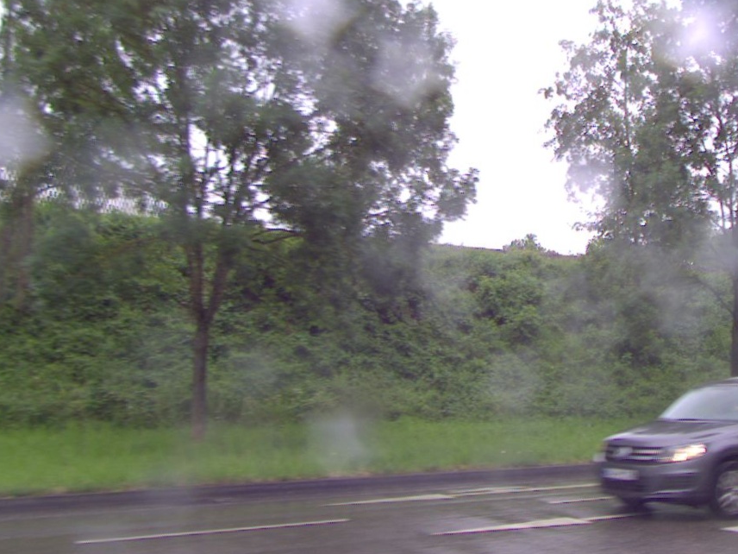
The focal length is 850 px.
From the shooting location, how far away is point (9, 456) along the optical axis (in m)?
13.3

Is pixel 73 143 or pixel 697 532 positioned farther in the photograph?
pixel 73 143

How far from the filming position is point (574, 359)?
27047 mm

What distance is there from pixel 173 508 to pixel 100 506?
103 centimetres

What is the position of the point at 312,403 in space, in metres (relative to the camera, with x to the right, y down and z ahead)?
(-1.32, 2.89, 20.28)

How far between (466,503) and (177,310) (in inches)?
481

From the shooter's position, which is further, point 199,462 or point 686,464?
point 199,462

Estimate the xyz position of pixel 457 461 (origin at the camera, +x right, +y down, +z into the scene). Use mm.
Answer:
(1493, 2977, 14040)

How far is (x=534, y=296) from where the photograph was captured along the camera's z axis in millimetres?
30773

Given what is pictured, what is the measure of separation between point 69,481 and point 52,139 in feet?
17.8

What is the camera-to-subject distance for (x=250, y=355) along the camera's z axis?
22536 mm

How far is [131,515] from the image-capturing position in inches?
471

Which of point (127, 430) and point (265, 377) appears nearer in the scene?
point (127, 430)

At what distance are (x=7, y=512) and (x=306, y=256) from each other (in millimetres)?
6330

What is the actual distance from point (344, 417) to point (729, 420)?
11037mm

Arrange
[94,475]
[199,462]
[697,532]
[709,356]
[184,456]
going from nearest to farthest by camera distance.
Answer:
[697,532]
[94,475]
[199,462]
[184,456]
[709,356]

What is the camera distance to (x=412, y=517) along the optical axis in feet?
46.1

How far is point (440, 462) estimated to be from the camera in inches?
546

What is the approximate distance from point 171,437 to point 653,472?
907 cm

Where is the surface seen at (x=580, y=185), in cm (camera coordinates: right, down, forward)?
(801, -334, 3185)

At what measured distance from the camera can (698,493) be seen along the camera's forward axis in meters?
10.2

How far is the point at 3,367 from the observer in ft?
63.9

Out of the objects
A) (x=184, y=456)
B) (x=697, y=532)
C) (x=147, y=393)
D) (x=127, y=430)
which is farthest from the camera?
(x=147, y=393)
